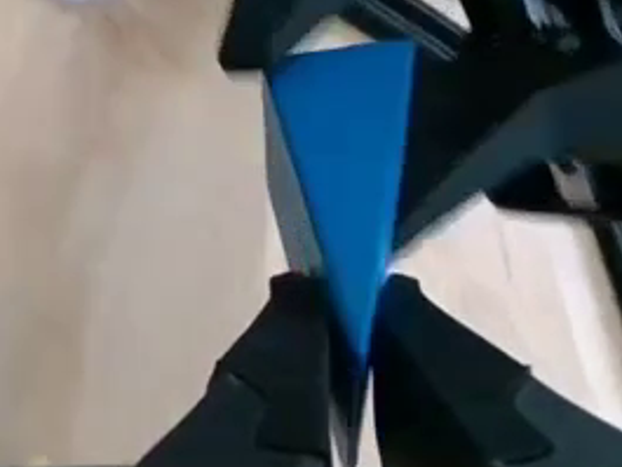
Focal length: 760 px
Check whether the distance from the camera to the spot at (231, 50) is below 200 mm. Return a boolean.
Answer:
true
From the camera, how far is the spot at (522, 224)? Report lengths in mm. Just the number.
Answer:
561
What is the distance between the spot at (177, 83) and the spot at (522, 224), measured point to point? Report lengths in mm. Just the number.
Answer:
281
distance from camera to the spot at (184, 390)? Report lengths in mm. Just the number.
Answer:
304
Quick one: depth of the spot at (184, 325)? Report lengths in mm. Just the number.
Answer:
322
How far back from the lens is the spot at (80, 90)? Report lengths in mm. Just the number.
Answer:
362
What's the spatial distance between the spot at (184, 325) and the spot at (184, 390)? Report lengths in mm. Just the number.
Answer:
30
